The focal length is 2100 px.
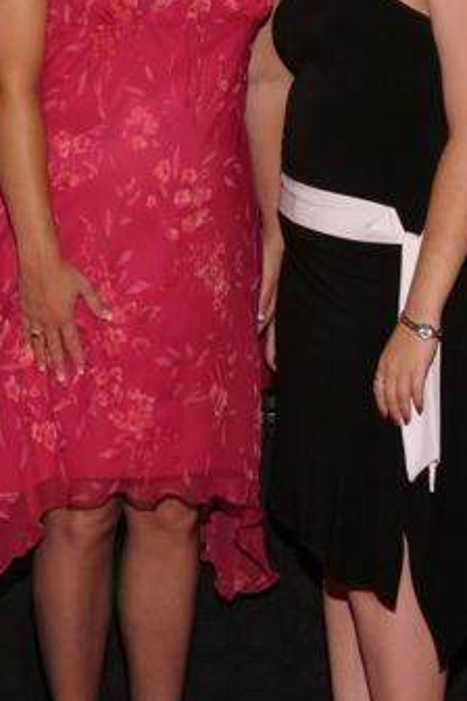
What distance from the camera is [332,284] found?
2.76m

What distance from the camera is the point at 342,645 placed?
298 cm

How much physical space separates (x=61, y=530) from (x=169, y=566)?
165 mm

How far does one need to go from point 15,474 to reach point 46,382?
0.13m

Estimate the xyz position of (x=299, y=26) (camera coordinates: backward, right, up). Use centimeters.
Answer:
(-276, 9, 43)

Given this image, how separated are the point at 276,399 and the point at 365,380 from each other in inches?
9.2

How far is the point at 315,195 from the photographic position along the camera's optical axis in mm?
2755

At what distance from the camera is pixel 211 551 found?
3.08 m

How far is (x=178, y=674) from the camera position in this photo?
297 cm

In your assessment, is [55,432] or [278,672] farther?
[278,672]

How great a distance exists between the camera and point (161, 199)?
8.90 ft

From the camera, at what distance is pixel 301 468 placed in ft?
9.32

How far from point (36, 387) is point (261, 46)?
568 mm

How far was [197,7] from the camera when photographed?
8.85 ft

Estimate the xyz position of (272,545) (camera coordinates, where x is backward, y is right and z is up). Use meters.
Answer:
(-3.23, 0.06, -0.29)

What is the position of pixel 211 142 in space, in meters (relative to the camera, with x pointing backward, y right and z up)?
(-2.73, -0.03, 0.27)

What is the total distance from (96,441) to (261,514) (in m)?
0.42

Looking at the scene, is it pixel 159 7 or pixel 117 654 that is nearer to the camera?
pixel 159 7

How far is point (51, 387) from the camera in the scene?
276 cm

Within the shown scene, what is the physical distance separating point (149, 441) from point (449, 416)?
391mm

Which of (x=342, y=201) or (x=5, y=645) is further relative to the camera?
(x=5, y=645)
